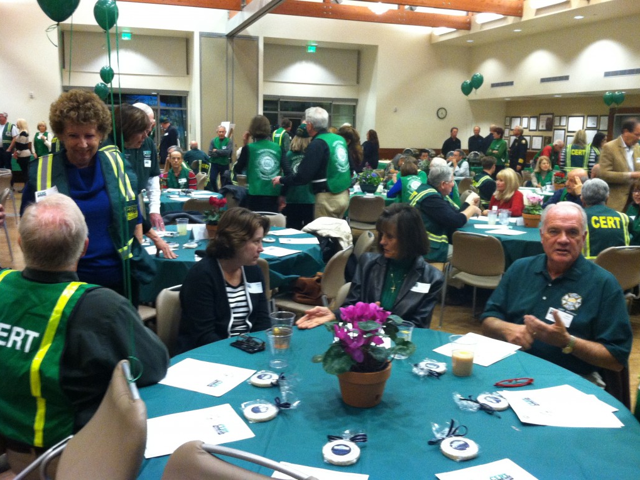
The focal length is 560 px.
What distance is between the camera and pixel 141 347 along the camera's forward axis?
5.82 ft

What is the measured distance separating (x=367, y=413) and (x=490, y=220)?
4377 mm

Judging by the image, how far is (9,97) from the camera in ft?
45.3

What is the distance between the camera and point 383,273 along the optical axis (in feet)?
9.22

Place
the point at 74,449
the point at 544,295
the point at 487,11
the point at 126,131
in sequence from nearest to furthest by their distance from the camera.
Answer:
1. the point at 74,449
2. the point at 544,295
3. the point at 126,131
4. the point at 487,11

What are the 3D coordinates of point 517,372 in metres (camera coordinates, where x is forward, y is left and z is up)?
(2.03, -0.71, -0.48)

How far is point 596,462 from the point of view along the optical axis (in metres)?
1.45

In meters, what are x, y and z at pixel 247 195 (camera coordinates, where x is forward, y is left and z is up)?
(6.12, 0.79, 0.49)

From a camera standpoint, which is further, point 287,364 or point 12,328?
point 287,364

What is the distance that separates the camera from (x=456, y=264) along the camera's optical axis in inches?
193

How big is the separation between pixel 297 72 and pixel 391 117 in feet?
10.00

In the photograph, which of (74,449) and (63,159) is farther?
(63,159)

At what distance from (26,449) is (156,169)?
9.63 feet

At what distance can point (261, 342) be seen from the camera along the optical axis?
7.40 ft

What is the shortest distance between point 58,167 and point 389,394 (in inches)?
69.9

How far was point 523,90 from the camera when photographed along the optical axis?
14761 mm

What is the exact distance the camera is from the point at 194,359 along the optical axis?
2.11 metres

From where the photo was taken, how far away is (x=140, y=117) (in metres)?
3.51

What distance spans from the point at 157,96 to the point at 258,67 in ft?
9.95

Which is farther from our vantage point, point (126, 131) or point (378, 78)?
point (378, 78)

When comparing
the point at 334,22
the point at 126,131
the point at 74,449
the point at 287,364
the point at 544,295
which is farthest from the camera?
the point at 334,22

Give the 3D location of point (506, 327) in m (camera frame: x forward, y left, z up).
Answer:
(2.48, -0.83, -0.39)

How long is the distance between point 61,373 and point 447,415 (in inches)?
44.5
